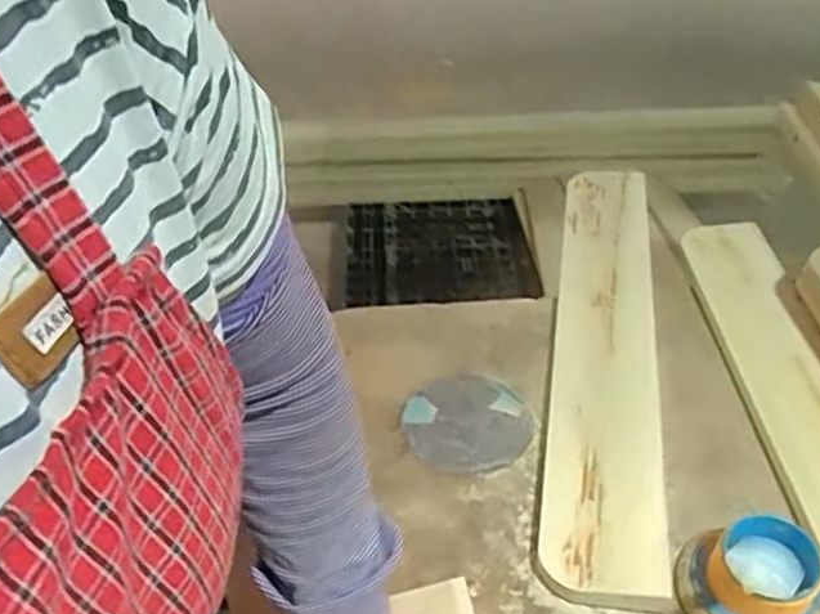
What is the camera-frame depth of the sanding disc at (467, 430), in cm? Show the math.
Edges: (400, 423), (534, 423)
Actual size parallel to the image plane ≈ 12.0 cm
Size in pixels = 534 − 400 = 134 px
Focal length ≈ 740 px
Distance = focal length × actual size / size in pixels = 740 × 12.0 / 134 = 66.3 cm
